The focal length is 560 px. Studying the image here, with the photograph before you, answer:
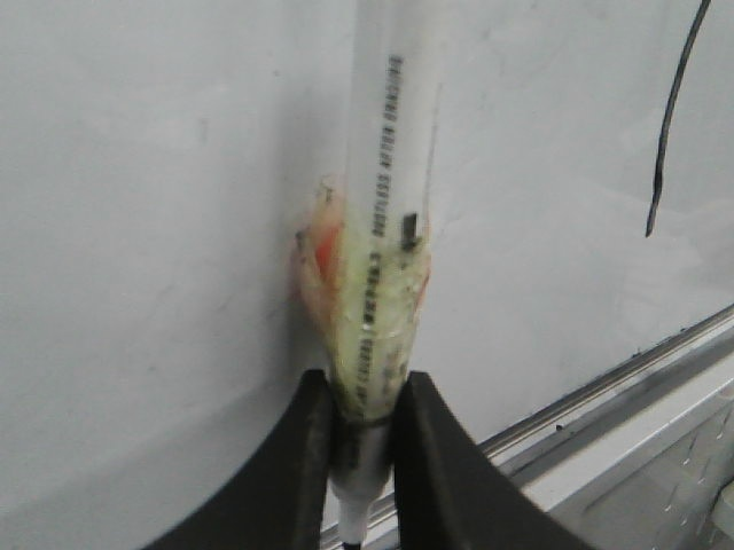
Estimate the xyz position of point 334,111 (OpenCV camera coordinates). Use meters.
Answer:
(-0.006, -0.027, 0.110)

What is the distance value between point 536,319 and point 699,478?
0.978 ft

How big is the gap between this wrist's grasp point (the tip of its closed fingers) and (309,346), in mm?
22

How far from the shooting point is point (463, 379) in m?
0.17

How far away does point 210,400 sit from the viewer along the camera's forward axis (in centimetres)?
12.1

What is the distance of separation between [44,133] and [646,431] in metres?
0.28

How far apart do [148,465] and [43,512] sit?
0.02m

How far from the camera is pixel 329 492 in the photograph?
91 mm

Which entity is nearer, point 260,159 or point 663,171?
point 260,159

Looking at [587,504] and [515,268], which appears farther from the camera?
[587,504]

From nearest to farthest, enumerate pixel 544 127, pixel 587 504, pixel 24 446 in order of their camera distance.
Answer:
1. pixel 24 446
2. pixel 544 127
3. pixel 587 504

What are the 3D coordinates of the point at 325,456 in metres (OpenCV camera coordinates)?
(-0.007, 0.031, 0.087)

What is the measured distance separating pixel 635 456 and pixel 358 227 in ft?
0.78

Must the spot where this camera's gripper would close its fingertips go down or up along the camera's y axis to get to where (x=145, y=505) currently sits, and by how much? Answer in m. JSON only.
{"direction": "down", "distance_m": 0.022}

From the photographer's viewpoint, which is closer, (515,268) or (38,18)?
(38,18)

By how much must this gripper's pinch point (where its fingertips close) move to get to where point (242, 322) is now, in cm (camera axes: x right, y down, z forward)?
(-2.6, -1.8, 0.1)

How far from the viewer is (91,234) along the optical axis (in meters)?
0.09

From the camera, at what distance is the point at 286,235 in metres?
0.12

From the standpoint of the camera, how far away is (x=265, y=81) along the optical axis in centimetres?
10.0

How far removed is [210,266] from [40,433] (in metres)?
0.04

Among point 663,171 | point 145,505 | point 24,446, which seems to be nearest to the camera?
point 24,446

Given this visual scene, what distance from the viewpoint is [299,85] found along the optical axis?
0.340ft

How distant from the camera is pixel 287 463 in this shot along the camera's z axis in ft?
0.26

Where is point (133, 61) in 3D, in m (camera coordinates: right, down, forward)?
(-0.036, -0.029, 0.087)

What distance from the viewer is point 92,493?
0.11 meters

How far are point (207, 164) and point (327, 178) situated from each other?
25mm

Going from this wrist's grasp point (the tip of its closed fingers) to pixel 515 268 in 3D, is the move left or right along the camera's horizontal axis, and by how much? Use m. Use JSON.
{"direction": "right", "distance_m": 0.043}
